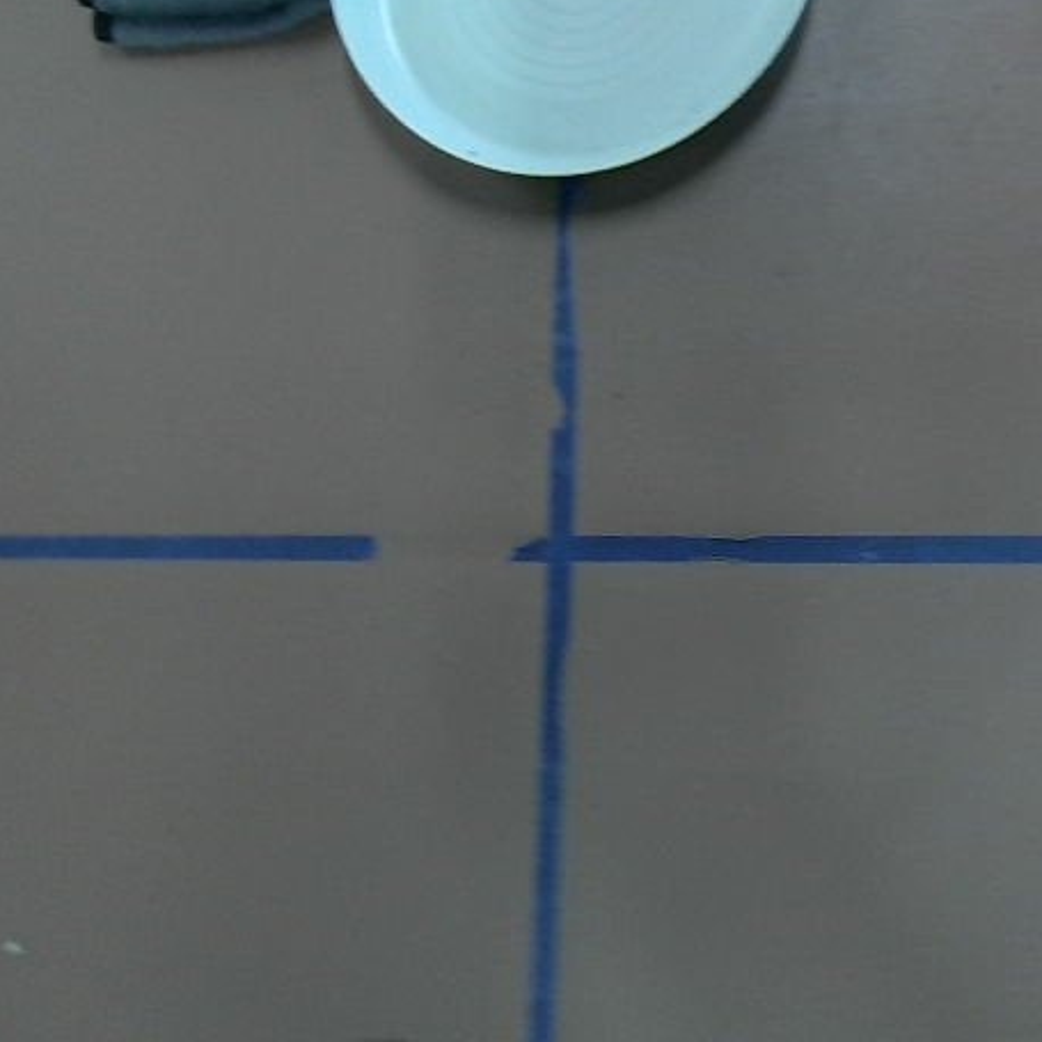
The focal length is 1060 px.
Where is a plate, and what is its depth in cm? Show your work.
Position in the image: (534, 58)
Edges: (351, 59), (772, 59)
Apparent size = 772 − 351 = 421 px
Actual size ≈ 16.1 cm
Distance from the camera = focal length × actual size / apparent size = 1060 × 16.1 / 421 = 40.5 cm
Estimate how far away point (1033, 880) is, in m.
0.364
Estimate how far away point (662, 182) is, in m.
0.399
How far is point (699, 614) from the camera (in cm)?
38.7
